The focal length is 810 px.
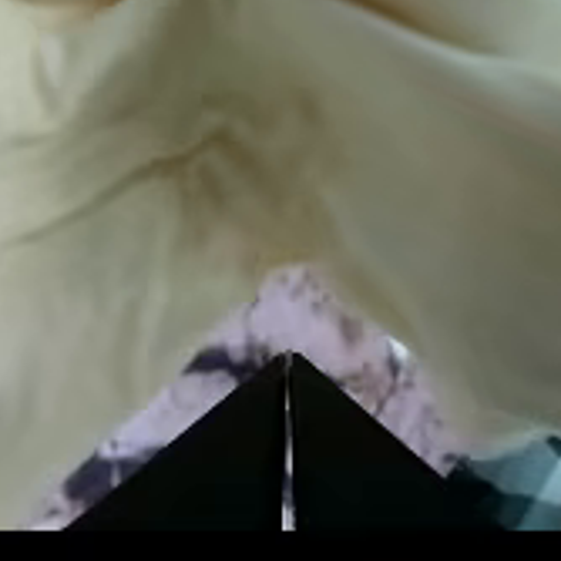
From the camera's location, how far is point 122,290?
294mm

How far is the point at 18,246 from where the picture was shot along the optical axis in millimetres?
264

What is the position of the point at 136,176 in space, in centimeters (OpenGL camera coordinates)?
(-5.2, 3.8, -29.2)

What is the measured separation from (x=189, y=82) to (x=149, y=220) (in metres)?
0.055

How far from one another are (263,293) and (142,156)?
0.276 feet

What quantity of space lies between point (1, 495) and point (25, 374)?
0.040 meters

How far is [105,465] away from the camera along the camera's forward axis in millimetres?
296

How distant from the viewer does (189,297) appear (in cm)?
31.6

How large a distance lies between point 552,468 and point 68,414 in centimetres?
42.3

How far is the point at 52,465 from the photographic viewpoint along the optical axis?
28.0 cm

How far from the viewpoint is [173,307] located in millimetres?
311

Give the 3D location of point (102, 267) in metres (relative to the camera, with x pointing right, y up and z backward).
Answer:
(-0.063, 0.005, -0.287)

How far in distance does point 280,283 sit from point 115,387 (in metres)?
0.090

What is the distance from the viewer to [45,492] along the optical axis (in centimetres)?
27.9

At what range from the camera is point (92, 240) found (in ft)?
0.927

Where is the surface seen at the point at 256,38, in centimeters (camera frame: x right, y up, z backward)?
(-0.9, 9.4, -31.2)

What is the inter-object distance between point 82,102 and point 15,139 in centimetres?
2.8

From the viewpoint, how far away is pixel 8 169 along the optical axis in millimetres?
258
